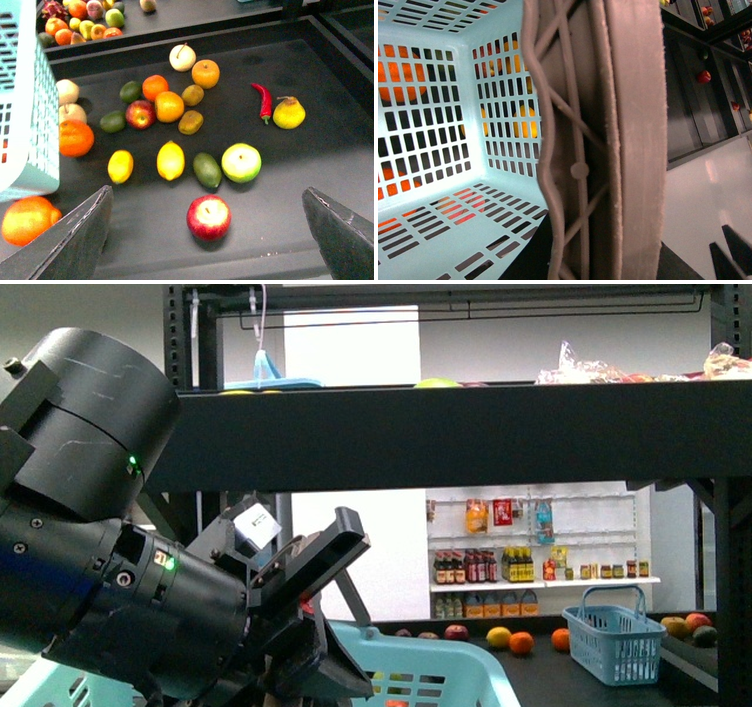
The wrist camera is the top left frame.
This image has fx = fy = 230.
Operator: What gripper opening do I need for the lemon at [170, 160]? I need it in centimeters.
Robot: 6.4
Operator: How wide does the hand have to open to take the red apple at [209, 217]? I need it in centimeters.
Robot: 8.1
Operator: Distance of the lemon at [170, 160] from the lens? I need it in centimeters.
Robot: 52.3
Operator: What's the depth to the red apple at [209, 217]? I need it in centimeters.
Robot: 41.6
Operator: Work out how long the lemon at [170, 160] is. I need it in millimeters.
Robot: 98
